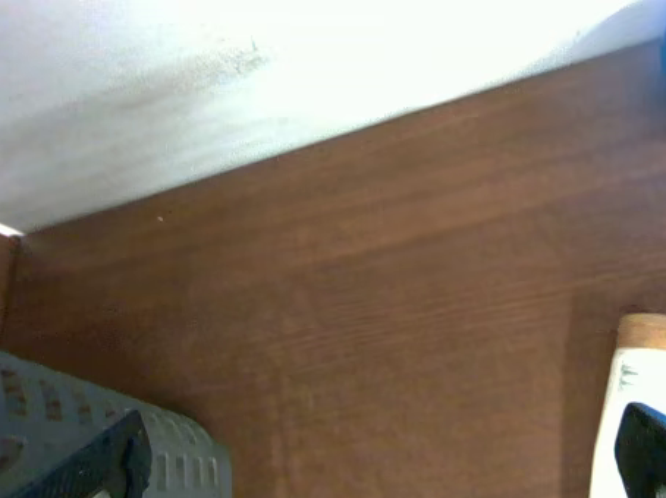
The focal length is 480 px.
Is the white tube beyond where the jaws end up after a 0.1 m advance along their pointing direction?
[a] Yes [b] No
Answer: a
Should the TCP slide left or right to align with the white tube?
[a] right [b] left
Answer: a
